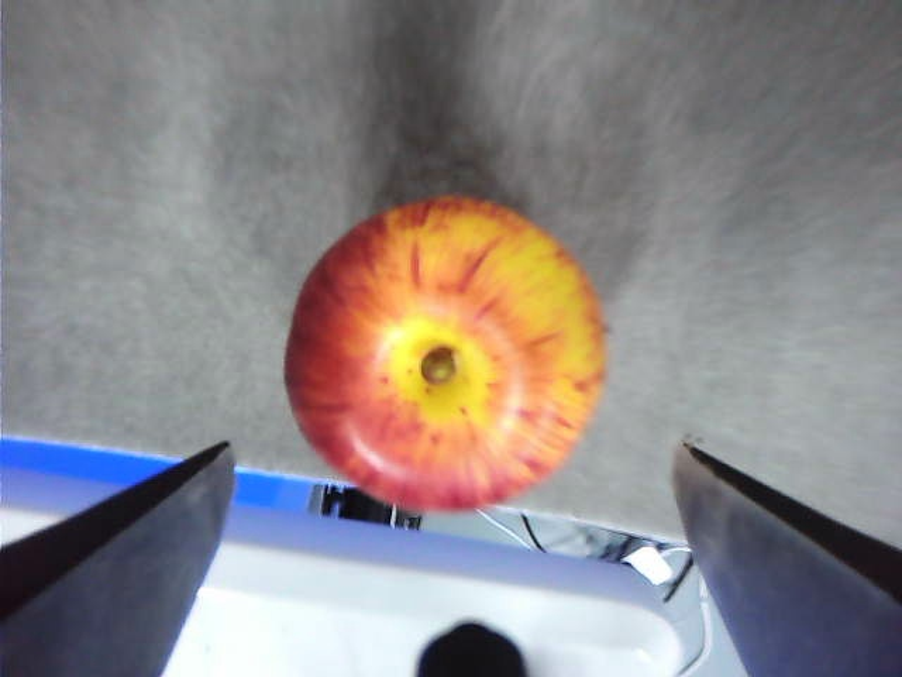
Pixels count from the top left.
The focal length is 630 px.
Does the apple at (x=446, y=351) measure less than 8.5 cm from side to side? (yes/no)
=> yes
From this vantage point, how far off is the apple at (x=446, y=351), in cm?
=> 13 cm or so.
